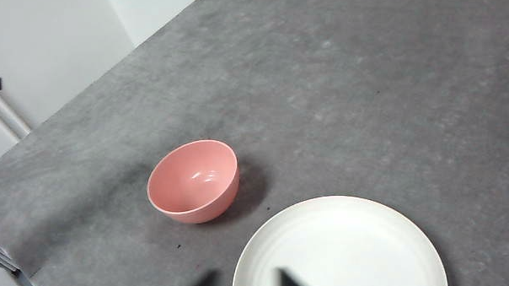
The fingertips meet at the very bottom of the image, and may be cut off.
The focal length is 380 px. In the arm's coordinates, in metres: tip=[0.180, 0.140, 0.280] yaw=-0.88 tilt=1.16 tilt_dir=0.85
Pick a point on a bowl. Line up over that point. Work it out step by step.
Bowl: at (194, 181)
Going straight down, the gripper lands: below the picture
Error right in the picture ≈ -0.156 m
Error up in the picture ≈ 0.308 m
Picture right, in the arm's axes = (cos(yaw), sin(yaw)) = (cos(-0.88), sin(-0.88)) = (0.637, -0.771)
Picture up, in the arm's axes = (-sin(yaw), cos(yaw)) = (0.771, 0.637)
Move = error right × picture right + error up × picture up = -0.156 × (0.637, -0.771) + 0.308 × (0.771, 0.637) = (0.138, 0.316) m
Target = tip + move = (0.180, 0.140) + (0.138, 0.316) = (0.318, 0.456) m
Distance to move = √(0.138² + 0.316²) = 0.345 m
Already lined up (within 0.02 m)? 0.345 ≥ 0.02, so no
